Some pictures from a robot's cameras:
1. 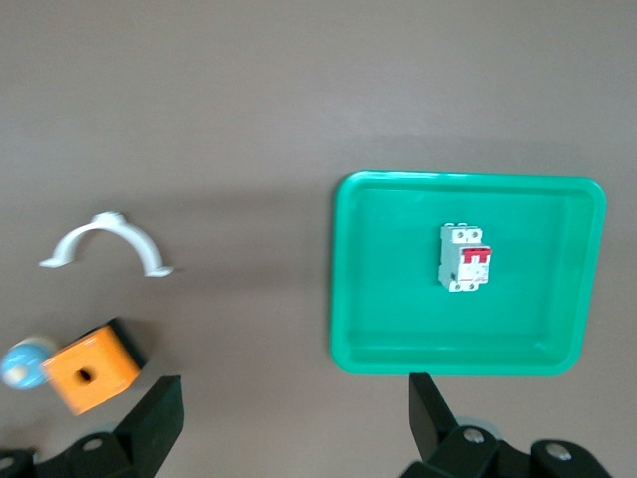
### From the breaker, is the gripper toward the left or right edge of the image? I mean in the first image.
left

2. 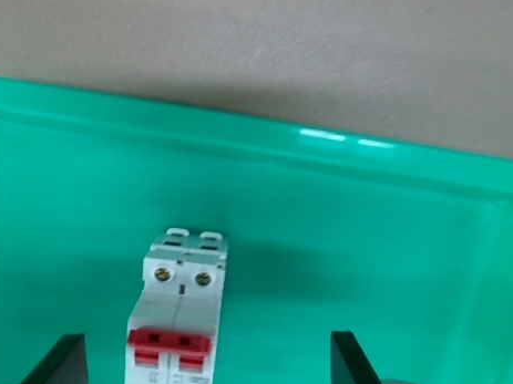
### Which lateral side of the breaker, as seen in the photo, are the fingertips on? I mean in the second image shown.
right

